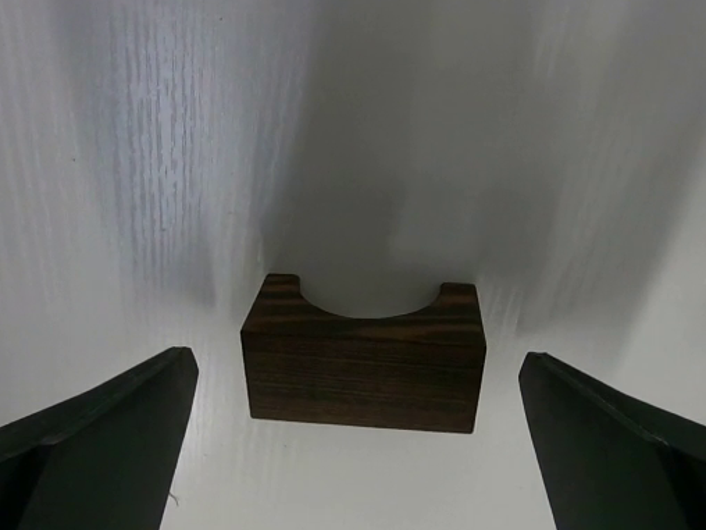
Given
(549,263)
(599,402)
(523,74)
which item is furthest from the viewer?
(549,263)

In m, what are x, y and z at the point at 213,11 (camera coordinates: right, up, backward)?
(-0.031, 0.057, -0.125)

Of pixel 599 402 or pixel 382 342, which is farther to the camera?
pixel 382 342

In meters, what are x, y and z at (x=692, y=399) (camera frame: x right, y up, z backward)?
(0.105, -0.042, -0.164)

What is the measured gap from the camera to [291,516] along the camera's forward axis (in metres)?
0.209

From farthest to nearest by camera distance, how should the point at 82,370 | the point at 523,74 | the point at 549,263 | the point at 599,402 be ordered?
the point at 82,370 → the point at 549,263 → the point at 523,74 → the point at 599,402

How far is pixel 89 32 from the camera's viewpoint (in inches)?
5.12

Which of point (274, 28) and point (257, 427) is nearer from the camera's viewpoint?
point (274, 28)

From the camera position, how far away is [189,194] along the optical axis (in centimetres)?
14.7

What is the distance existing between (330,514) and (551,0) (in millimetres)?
183

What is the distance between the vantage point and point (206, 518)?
21.4 cm

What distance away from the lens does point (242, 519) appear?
0.213 metres

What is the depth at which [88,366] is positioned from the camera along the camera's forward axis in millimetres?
181

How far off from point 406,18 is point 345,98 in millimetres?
22

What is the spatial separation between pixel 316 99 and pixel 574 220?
72mm

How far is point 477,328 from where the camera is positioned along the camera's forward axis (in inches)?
5.24

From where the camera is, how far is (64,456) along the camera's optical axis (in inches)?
3.34

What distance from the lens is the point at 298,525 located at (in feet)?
0.692

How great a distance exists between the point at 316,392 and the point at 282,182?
0.055 m

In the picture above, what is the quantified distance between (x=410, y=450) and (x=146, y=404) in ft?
0.327

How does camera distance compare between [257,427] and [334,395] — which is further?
[257,427]

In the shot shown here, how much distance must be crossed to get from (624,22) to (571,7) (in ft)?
0.039

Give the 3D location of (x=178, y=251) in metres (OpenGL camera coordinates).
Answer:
(-0.049, 0.004, -0.156)
